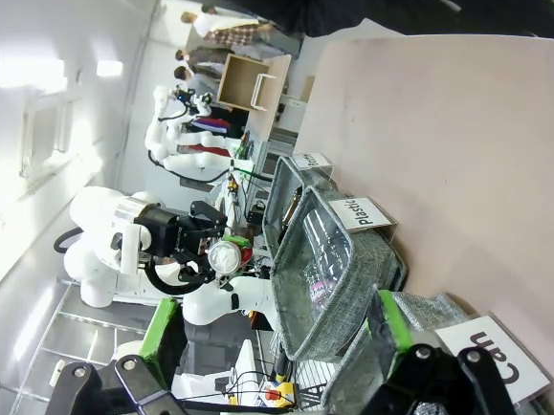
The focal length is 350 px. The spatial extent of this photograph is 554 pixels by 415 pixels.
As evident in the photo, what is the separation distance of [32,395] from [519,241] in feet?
11.669

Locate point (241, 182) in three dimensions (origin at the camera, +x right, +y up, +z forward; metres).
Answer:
(-0.264, 0.190, 2.590)

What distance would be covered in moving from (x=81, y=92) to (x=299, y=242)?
11.987 ft

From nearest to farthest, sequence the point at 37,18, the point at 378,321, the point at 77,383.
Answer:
1. the point at 77,383
2. the point at 378,321
3. the point at 37,18

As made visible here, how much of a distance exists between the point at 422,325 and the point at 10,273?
10.376 ft

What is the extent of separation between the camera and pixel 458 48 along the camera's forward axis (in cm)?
41.6

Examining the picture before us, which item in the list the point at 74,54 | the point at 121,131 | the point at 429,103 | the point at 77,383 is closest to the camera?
the point at 77,383

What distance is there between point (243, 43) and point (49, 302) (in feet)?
14.162

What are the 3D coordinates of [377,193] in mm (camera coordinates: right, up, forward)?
(174, 24, 587)

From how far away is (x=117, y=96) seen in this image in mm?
4581

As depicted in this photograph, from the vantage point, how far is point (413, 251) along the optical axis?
0.460m

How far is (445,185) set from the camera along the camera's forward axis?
42.1 cm

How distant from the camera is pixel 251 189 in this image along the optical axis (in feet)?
8.236

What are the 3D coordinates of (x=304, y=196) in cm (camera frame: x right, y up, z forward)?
(5.6, 2.2, 69.4)

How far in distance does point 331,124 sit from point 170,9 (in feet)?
19.103

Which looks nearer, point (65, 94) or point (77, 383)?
point (77, 383)

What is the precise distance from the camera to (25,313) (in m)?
2.557

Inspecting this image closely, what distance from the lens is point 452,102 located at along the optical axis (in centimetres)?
42.6

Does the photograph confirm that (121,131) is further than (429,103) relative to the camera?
Yes

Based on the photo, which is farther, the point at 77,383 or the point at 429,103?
the point at 429,103

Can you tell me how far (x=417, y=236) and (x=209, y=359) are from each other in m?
4.107

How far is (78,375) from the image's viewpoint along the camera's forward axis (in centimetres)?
8.3

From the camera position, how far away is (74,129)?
3.304 m
